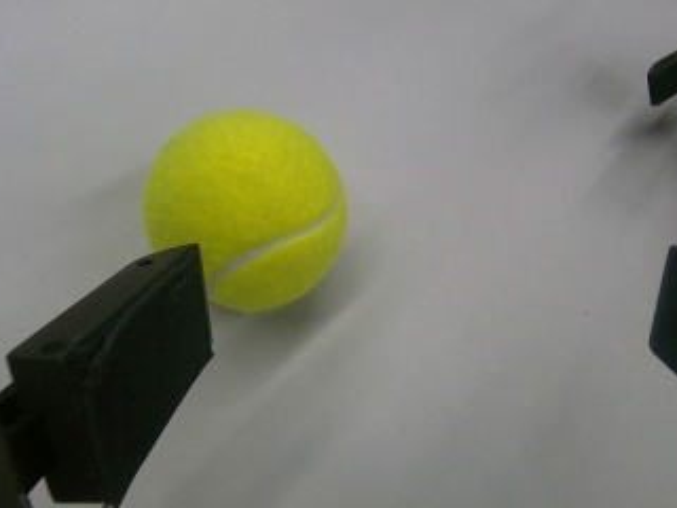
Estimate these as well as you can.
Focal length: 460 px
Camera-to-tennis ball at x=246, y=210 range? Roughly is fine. ~130 mm
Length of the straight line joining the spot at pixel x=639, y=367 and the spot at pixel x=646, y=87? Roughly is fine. ~214 mm
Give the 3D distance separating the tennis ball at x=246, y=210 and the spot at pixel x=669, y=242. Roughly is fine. ~234 mm
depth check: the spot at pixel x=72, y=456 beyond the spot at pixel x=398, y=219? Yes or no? no
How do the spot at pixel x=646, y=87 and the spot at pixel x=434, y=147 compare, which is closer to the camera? the spot at pixel x=434, y=147
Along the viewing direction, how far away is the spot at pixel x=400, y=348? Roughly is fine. ~181 mm
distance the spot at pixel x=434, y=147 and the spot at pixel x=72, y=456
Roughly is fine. ~211 mm
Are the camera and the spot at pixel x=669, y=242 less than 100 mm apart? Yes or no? no
